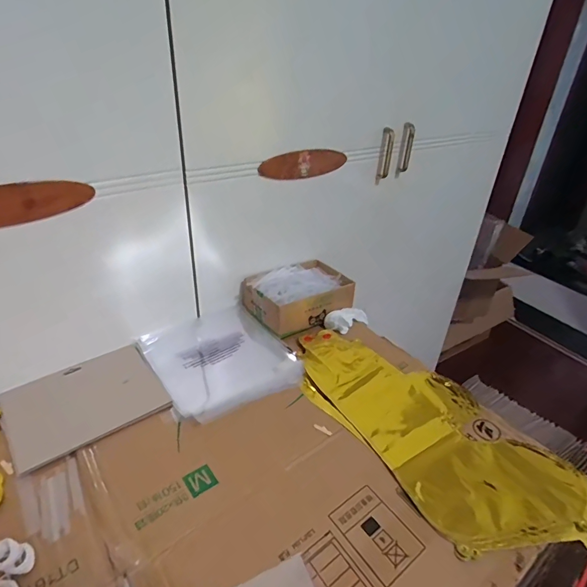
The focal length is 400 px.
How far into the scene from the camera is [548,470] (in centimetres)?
54.0

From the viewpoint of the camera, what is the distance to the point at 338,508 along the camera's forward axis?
1.550 feet

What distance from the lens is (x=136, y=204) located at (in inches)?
25.06

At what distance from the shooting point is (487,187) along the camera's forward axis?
1173mm

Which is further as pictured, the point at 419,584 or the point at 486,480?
the point at 486,480

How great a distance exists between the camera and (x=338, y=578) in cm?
41.2

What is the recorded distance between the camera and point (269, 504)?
466 millimetres

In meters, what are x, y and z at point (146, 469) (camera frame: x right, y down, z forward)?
(-0.183, 0.219, 0.498)

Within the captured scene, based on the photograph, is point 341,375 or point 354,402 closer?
point 354,402

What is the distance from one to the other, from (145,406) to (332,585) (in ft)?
1.176

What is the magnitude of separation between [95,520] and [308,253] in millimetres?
1293

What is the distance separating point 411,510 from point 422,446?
9.4 centimetres

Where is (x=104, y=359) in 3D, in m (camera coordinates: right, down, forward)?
(-0.303, 0.105, 0.643)

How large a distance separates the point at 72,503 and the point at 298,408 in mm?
299

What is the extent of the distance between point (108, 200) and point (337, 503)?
541 millimetres

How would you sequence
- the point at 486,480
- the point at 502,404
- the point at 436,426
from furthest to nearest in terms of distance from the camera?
the point at 502,404
the point at 436,426
the point at 486,480

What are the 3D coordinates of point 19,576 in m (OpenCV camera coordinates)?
(-0.270, 0.279, 0.396)

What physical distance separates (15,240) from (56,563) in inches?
16.70

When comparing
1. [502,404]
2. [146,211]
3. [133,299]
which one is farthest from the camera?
[502,404]

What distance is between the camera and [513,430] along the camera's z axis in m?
0.591

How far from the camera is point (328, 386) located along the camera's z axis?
2.098ft

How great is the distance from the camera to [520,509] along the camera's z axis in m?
0.488

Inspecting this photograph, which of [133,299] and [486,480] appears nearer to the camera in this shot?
[486,480]
